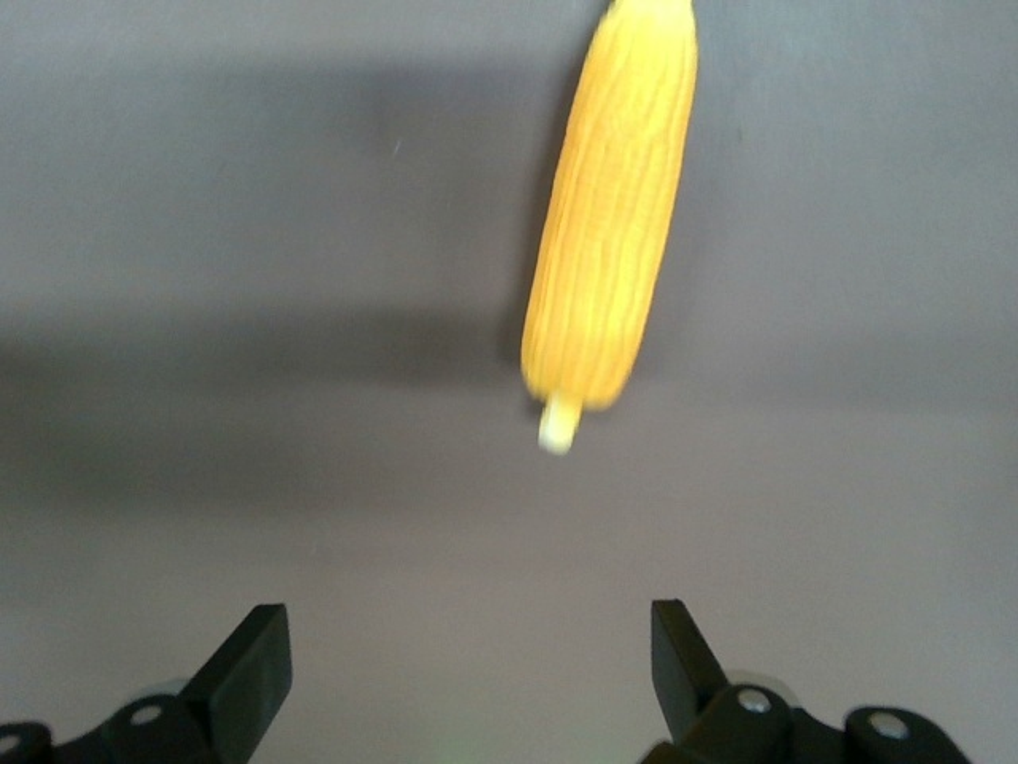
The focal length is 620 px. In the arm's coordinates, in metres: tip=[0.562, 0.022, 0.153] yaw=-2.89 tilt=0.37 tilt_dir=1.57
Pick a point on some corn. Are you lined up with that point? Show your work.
Corn: pixel (621, 163)
Spot straight below the gripper: (516, 362)
Error right in the image ≈ 0.042 m
Error up in the image ≈ 0.098 m
Image right, in the arm's axes = (cos(yaw), sin(yaw)) = (cos(-2.89), sin(-2.89)) = (-0.969, -0.249)
Image up, in the arm's axes = (-sin(yaw), cos(yaw)) = (0.249, -0.969)
Move = error right * image right + error up * image up = 0.042 * (-0.969, -0.249) + 0.098 * (0.249, -0.969) = (-0.016, -0.105) m
New position = tip + move = (0.562, 0.022) + (-0.016, -0.105) = (0.546, -0.083) m
Distance to move = sqrt((-0.016)^2 + (-0.105)^2) = 0.106 m
Lined up (within 0.02 m)? 0.106 >= 0.02, so no
